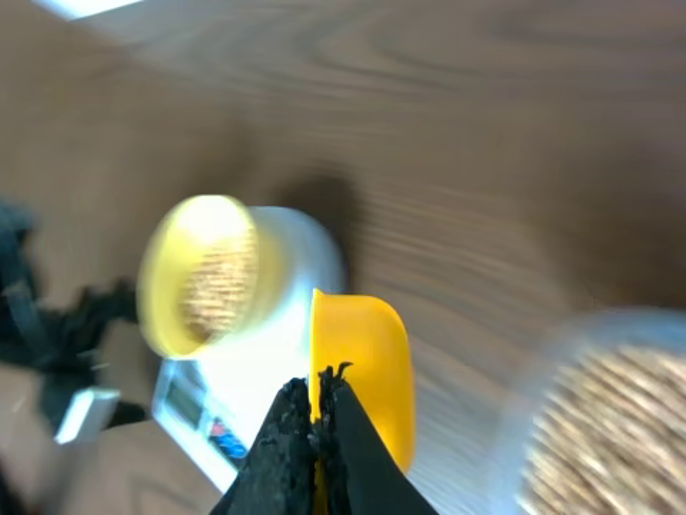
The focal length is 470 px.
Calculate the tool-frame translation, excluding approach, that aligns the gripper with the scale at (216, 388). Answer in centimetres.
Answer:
Left 7.0 centimetres / down 18.7 centimetres.
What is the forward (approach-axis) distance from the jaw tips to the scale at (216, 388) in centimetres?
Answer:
22.9 centimetres.
